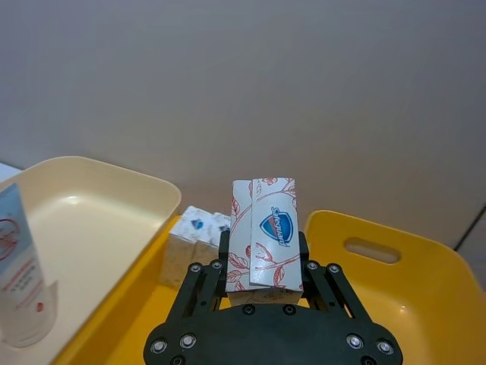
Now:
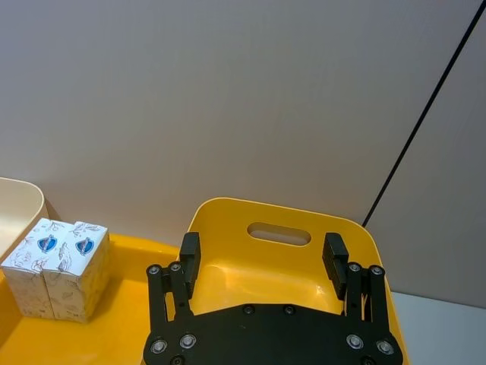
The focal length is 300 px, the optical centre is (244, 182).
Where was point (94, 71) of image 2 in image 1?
[253, 100]
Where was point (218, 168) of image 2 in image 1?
[330, 184]
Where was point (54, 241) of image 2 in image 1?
[201, 223]
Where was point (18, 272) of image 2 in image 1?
[179, 240]
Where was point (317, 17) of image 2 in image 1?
[438, 73]
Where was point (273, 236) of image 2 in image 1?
[365, 252]
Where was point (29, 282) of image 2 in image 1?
[182, 250]
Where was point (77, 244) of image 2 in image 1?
[219, 228]
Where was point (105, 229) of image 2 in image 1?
hidden
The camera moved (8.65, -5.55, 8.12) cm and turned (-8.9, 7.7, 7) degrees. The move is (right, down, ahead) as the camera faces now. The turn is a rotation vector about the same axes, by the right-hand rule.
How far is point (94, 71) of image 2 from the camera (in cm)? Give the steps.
Same point in image 1: (253, 100)
Lens distortion: small
Corrected for the turn = (253, 100) rotated by (8.9, -7.7, -7) degrees = (198, 48)
Disparity in x = 198 − 94 = 104 px
Pixels from centre = 198 − 244 = -46 px
Depth = (focal length × move right − pixels from centre × move ahead) / disparity = (300 × 8.65 − (-46) × 8.12) / 104 = (2595 − (-373.52)) / 104 = 2968.52 / 104 = 28.5 cm
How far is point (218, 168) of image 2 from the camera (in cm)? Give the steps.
Same point in image 1: (330, 184)
Lens distortion: small
Corrected for the turn = (330, 184) rotated by (8.9, -7.7, -7) degrees = (285, 130)
Disparity in x = 285 − 218 = 67 px
Pixels from centre = 285 − 244 = 41 px
Depth = (focal length × move right − pixels from centre × move ahead) / disparity = (300 × 8.65 − 41 × 8.12) / 67 = (2595 − 332.92) / 67 = 2262.08 / 67 = 33.8 cm
